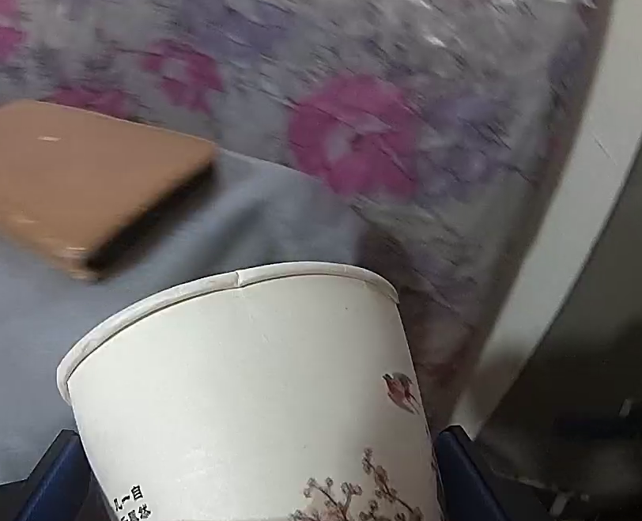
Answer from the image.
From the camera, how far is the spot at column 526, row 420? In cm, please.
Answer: 63 cm
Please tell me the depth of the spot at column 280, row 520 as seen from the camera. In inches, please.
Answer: 3 in
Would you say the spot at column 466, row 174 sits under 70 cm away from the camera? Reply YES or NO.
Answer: YES
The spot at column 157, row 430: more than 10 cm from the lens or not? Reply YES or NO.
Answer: NO
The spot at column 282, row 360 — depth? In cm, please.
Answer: 9 cm
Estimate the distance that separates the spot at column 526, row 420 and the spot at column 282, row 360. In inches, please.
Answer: 26 in
